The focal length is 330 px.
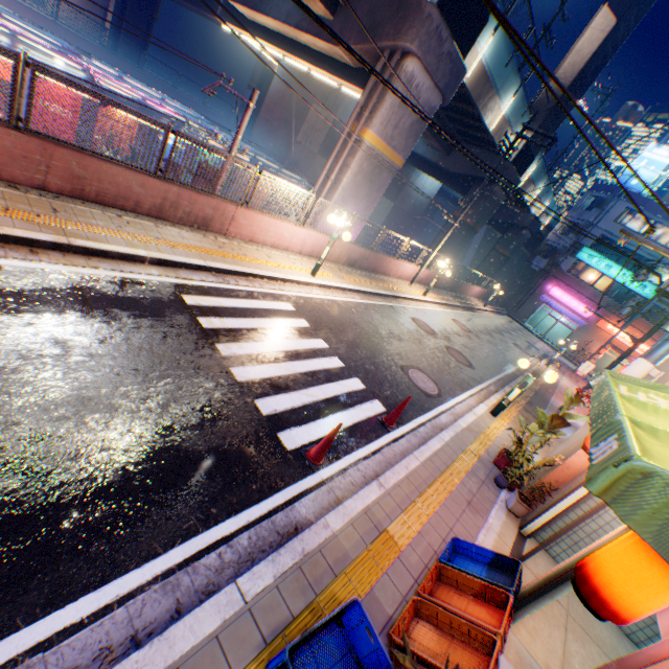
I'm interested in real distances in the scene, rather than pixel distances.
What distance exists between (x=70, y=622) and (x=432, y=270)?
866 inches

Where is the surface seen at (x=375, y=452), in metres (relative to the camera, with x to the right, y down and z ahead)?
(0.78, 2.22, 6.33)

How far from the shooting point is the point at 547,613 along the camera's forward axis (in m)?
5.11

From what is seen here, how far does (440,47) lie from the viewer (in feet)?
41.1

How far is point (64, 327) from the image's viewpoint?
482 centimetres

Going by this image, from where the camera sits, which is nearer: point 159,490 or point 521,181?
point 159,490

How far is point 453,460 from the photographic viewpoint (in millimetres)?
7133

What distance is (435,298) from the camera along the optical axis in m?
21.3

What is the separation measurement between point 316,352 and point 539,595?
5700 millimetres

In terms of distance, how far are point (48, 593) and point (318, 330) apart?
7.04 metres

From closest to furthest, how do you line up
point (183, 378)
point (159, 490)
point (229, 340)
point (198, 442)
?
1. point (159, 490)
2. point (198, 442)
3. point (183, 378)
4. point (229, 340)

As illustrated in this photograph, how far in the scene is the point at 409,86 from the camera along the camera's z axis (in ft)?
42.4

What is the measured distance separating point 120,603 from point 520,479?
7.69 m

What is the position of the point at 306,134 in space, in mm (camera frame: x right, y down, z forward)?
(-2328, -16822, 28109)

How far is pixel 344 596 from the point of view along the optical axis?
370cm

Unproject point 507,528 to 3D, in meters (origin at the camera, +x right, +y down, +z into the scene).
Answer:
(3.24, 3.63, 6.26)

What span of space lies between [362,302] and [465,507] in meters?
8.49

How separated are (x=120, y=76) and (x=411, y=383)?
75.0 ft

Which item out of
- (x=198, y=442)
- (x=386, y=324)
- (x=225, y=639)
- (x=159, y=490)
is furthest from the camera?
(x=386, y=324)

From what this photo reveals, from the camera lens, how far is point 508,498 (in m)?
6.86

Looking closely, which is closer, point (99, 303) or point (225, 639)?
point (225, 639)

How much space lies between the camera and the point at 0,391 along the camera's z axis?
3.70 m

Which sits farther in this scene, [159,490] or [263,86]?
[263,86]
